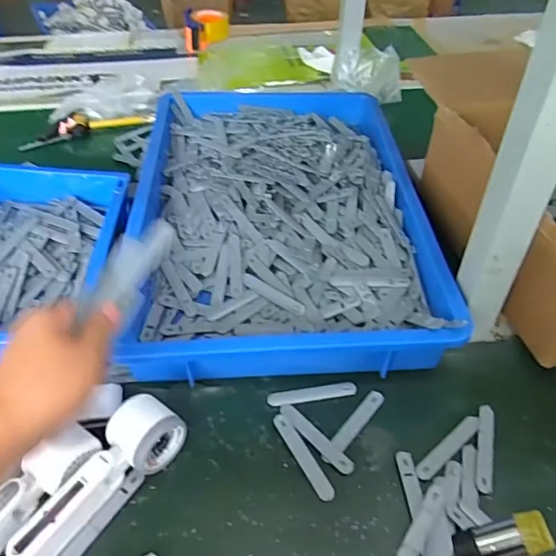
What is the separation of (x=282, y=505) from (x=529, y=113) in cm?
39.9

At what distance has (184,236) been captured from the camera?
681mm

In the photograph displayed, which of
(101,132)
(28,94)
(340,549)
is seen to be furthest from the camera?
(28,94)

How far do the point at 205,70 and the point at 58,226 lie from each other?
2.091 ft

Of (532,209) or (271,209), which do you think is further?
(271,209)

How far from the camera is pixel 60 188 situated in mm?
712

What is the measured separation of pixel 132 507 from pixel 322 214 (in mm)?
427

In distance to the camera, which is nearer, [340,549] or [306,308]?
[340,549]

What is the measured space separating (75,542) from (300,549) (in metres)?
0.20

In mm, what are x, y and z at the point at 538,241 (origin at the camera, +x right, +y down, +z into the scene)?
(266, -37, 511)

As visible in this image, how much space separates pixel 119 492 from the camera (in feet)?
1.54

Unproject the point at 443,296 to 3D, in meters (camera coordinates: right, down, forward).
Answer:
(0.181, 0.020, 0.549)

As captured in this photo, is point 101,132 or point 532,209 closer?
point 532,209

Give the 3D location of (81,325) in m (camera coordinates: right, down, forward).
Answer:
(-0.153, 0.037, 0.389)

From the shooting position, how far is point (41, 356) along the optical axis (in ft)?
1.17

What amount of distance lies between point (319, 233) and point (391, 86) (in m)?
0.50

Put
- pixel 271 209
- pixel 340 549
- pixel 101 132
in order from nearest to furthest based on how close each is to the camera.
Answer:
1. pixel 340 549
2. pixel 271 209
3. pixel 101 132

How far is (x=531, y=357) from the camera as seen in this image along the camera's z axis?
1.868 feet

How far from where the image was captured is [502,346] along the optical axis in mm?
589

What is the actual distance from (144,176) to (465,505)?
1.815 ft

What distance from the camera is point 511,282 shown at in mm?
517

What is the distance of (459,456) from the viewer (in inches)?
19.41

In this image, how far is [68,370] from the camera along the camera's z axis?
364mm
